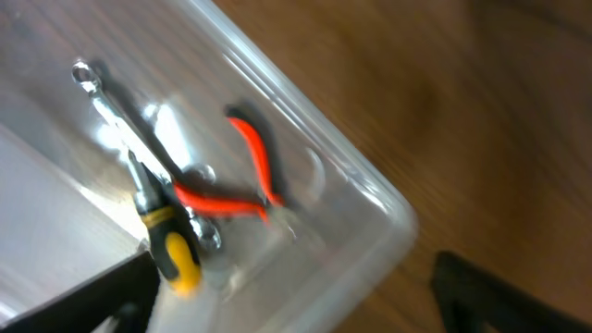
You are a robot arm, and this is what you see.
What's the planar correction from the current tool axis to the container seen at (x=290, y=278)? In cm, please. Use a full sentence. Aligning the claw with the container seen at (x=290, y=278) in the gripper's frame takes 0.3 cm to the left and 13.3 cm down.
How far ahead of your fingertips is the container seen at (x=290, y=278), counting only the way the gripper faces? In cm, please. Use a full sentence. For the fingertips to be even with the container seen at (x=290, y=278), the arm must advance 13.0 cm.
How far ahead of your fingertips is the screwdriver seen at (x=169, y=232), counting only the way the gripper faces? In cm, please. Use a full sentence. For the fingertips to be even with the screwdriver seen at (x=169, y=232), the arm must advance 11.3 cm.
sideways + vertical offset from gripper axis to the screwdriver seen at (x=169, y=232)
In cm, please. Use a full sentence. Aligning the claw with the screwdriver seen at (x=169, y=232) in the end effector's frame takes 9.5 cm to the left and 7.0 cm down.
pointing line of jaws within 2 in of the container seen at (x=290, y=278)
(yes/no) No
